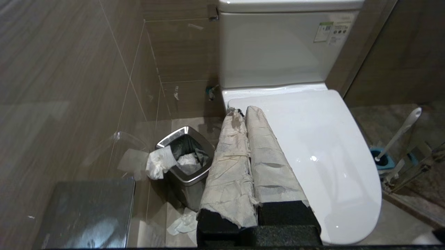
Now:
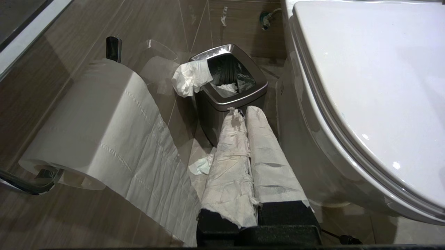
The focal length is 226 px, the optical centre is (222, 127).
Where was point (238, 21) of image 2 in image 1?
[189, 94]
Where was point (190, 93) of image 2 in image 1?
[161, 176]
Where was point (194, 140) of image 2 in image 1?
[167, 203]
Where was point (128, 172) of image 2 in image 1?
out of view
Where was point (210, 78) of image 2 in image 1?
[175, 162]
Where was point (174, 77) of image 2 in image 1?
[146, 168]
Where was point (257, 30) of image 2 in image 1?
[205, 99]
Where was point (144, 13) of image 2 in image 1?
[124, 145]
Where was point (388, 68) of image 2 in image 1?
[291, 149]
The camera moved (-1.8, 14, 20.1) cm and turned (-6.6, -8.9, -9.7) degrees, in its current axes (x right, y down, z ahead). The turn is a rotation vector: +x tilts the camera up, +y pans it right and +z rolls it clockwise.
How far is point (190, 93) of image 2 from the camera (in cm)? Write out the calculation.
Match in image 1: (161, 176)
Lens distortion: small
Without the rotation = (161, 176) rotated by (6.6, 8.9, 9.7) degrees = (193, 141)
Parallax in y = 141 − 93 = 48 px
Pixels from centre = 141 − 127 = 14 px
Depth = (focal length × move down − pixels from centre × move ahead) ÷ parallax = (226 × 14 − 14 × 20.1) ÷ 48 = (3164 − 281.4) ÷ 48 = 2882.6 ÷ 48 = 60.1 cm
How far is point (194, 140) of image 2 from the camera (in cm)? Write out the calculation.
Match in image 1: (167, 203)
Lens distortion: small
Without the rotation = (167, 203) rotated by (6.6, 8.9, 9.7) degrees = (195, 167)
Parallax in y = 167 − 140 = 27 px
Pixels from centre = 167 − 127 = 40 px
Depth = (focal length × move down − pixels from centre × move ahead) ÷ parallax = (226 × 14 − 40 × 20.1) ÷ 27 = (3164 − 804) ÷ 27 = 2360 ÷ 27 = 87.4 cm
